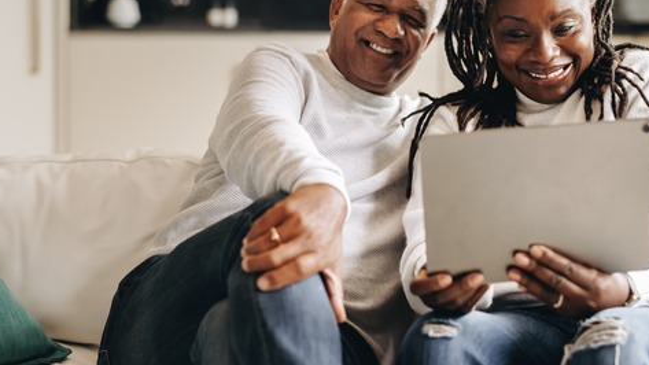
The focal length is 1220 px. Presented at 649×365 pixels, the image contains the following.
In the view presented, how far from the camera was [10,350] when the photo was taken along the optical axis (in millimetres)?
1943

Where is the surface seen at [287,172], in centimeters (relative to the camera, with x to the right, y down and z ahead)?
(-5, -1, 162)

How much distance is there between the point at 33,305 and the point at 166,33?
280cm

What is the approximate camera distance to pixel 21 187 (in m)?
2.21

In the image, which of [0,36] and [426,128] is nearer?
[426,128]

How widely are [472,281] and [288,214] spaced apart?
26cm

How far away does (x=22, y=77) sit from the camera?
4579mm

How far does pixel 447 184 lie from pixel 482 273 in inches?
5.4

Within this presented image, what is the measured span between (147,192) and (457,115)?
591mm

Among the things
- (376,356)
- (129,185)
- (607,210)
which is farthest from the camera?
(129,185)

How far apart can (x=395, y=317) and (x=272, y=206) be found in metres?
0.44

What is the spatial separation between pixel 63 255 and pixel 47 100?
2.72 metres

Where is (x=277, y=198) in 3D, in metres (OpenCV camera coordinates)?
(-0.06, 0.02, 1.60)

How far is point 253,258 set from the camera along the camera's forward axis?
150 centimetres

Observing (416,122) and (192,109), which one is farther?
(192,109)

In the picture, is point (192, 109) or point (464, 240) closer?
point (464, 240)

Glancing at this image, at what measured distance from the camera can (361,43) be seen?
2.07m

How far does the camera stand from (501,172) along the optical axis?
1.50 meters

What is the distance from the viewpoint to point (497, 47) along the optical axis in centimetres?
192

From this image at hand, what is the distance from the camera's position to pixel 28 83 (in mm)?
4614

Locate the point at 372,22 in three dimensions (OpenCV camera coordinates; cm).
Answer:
(8, -27, 206)

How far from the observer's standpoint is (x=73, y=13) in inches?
192

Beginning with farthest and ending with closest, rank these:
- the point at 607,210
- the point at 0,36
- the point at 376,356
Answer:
the point at 0,36 > the point at 376,356 > the point at 607,210
